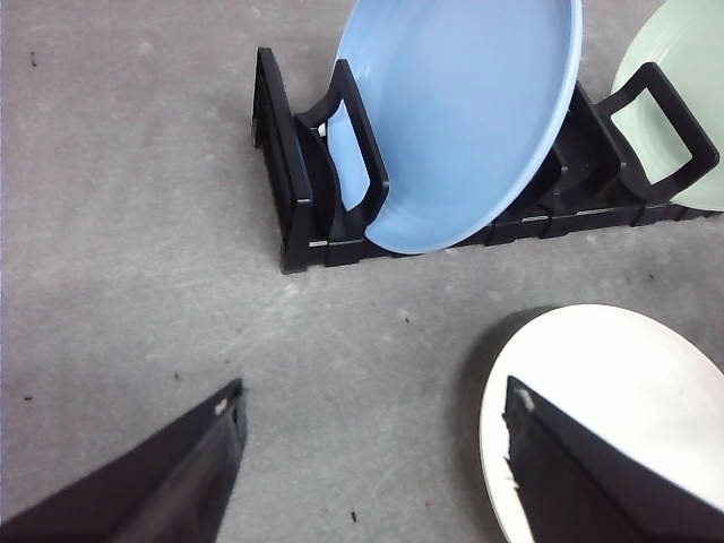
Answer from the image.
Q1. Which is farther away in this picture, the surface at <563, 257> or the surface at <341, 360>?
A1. surface at <563, 257>

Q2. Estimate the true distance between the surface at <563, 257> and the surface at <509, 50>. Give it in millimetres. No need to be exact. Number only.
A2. 186

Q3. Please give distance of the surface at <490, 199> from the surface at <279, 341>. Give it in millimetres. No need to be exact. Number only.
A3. 153

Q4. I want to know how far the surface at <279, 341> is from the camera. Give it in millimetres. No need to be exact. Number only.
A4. 319

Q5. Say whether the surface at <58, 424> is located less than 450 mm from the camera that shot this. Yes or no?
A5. yes

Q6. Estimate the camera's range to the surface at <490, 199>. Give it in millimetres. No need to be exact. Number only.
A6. 270

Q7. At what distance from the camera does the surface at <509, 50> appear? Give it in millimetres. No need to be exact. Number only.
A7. 281

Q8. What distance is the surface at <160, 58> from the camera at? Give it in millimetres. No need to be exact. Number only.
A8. 406

